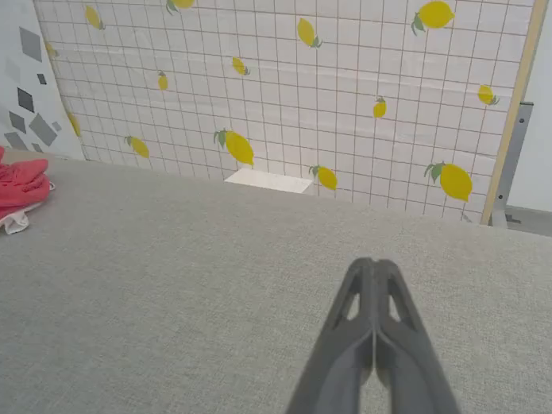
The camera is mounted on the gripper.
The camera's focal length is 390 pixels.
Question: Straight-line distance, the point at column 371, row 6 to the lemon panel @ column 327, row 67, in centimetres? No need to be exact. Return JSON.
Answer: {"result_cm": 16}

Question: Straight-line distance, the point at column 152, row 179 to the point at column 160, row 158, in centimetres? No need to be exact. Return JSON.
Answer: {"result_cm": 73}

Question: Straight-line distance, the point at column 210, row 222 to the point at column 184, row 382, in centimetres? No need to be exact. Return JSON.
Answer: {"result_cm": 21}

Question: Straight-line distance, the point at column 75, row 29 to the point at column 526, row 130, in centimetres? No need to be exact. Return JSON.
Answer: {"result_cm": 123}

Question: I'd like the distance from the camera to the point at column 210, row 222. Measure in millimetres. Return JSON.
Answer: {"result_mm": 459}

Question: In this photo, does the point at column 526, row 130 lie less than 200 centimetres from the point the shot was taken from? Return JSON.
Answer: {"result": true}

